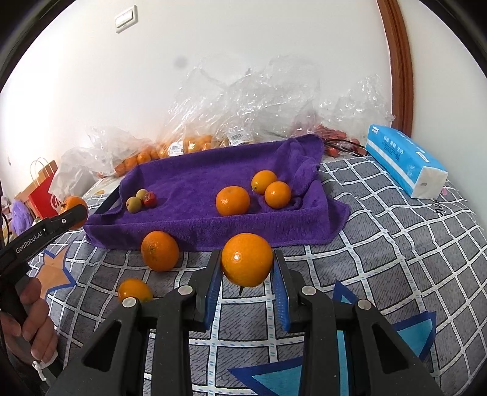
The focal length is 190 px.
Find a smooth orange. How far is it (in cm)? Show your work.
Position in the image: (247, 253)
Edges: (222, 250), (270, 269)
Size in pixels = sqrt((270 - 222)^2 + (269 - 250)^2) = 52 px
Real size ≈ 3.0 cm
Distance from the camera = focal length * real size / size in pixels = 190 * 3.0 / 52 = 11.0 cm
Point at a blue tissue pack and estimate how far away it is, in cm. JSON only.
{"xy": [391, 151], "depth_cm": 22.6}
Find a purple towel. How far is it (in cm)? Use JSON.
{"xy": [186, 185], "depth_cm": 31.2}
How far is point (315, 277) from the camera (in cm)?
14.9
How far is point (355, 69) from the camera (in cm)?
35.2
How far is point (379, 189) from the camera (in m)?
0.218
